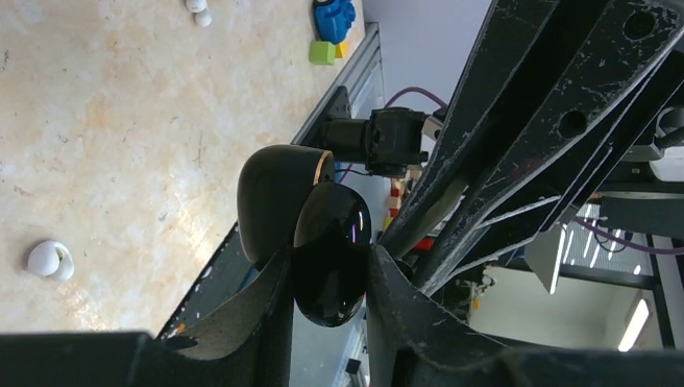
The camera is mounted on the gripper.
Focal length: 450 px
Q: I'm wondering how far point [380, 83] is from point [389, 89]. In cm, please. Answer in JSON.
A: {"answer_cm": 4.0}
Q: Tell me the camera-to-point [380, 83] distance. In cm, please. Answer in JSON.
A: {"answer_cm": 88.8}
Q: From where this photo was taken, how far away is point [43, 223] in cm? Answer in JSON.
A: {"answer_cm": 25.7}
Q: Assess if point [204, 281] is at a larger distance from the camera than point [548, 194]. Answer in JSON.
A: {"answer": true}
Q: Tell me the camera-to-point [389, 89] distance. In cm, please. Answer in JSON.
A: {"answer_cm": 92.1}
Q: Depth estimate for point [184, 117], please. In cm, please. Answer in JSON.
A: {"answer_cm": 36.4}
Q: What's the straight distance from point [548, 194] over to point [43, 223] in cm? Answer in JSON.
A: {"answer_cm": 26.9}
